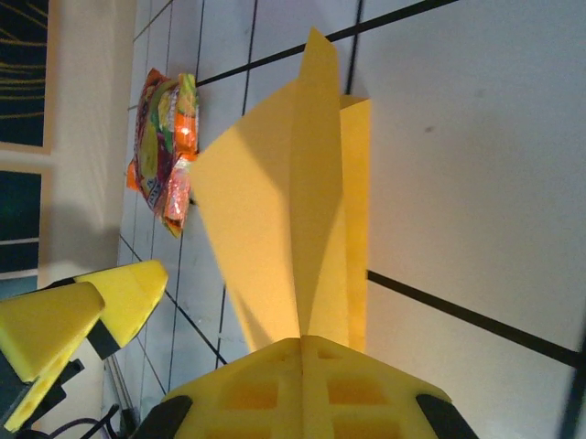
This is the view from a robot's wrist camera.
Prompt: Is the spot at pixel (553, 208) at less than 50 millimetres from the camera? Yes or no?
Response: no

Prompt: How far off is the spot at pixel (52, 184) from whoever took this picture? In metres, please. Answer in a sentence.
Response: From the lens, the spot at pixel (52, 184) is about 0.587 metres away.

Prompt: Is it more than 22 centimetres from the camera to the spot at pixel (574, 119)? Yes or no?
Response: no

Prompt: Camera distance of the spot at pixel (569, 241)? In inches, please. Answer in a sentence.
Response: The estimated depth of the spot at pixel (569, 241) from the camera is 3.5 inches.

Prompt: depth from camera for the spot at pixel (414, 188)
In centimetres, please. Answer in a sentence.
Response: The z-distance from the camera to the spot at pixel (414, 188) is 12.8 centimetres.

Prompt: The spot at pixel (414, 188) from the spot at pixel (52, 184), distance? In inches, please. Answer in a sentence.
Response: The estimated distance from the spot at pixel (52, 184) to the spot at pixel (414, 188) is 25.0 inches.

